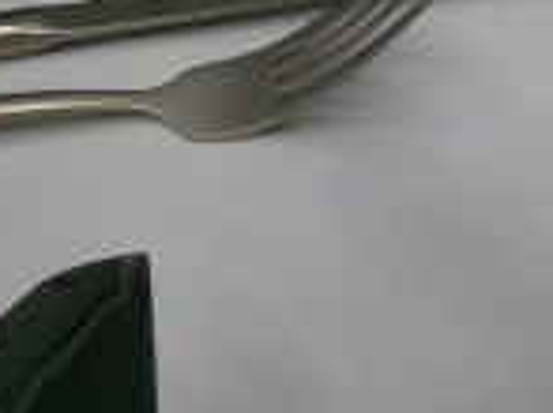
1. Camera-to-spot at (x=415, y=377) range in m?
About 0.129 metres.
2. Give me the range from the camera to the spot at (x=475, y=133). (Unit: m)
About 0.160 metres.
3. When you look at this picture and think about how far things are from the camera, which would you say is nearer, the spot at (x=65, y=144) or the spot at (x=178, y=339)?
The spot at (x=178, y=339).
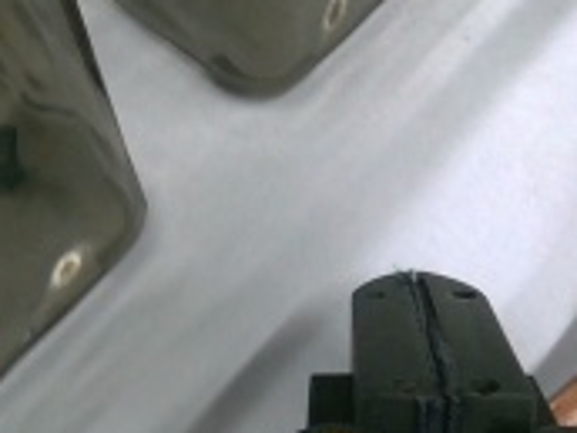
4. Camera-to-spot at (x=528, y=286) range in m?
About 0.119 metres.
5. Give me the range from the camera to the spot at (x=38, y=125). (Unit: m)
About 0.086 metres.
6. When you look at this picture and think about how far things are from the camera, which would you say is nearer, the spot at (x=48, y=35) or the spot at (x=216, y=364)?
The spot at (x=48, y=35).
